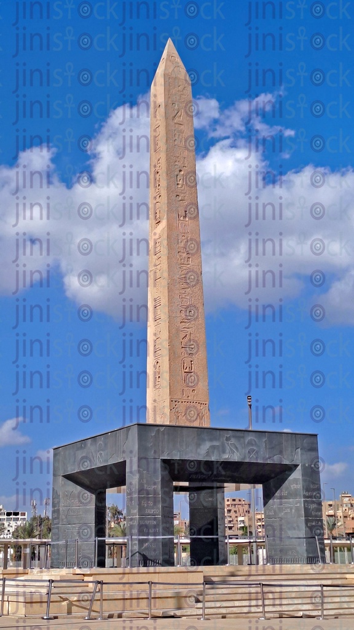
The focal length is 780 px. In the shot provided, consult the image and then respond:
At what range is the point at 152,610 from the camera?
546 inches

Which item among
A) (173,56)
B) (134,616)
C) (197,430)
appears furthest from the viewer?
(173,56)

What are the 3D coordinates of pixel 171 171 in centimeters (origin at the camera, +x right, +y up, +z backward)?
(-14, 383, -2088)

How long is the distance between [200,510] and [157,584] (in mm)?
6453

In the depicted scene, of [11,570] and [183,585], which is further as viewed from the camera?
[11,570]

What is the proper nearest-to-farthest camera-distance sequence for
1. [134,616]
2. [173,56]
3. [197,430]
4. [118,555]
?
[134,616], [197,430], [173,56], [118,555]

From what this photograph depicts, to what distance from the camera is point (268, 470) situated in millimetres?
19734

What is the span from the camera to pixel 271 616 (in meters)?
14.9

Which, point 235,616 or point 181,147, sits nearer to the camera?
point 235,616

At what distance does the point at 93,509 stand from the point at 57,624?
9365 millimetres

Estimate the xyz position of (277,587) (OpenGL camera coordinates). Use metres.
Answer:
(2.09, -5.67, -16.20)

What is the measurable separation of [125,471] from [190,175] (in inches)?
319

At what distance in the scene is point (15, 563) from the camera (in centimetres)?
3494

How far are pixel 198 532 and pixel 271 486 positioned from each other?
241 centimetres

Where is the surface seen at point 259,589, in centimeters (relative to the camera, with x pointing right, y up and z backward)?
(170, -566, -1606)

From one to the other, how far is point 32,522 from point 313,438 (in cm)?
6416

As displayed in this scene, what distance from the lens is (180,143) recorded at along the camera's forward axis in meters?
21.3

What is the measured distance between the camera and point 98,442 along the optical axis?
19312 mm

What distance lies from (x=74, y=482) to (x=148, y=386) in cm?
359

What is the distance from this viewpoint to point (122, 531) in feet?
225

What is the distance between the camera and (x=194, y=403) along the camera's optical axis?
65.0 ft

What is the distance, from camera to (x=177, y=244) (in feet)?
67.4

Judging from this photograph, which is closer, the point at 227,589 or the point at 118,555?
the point at 227,589
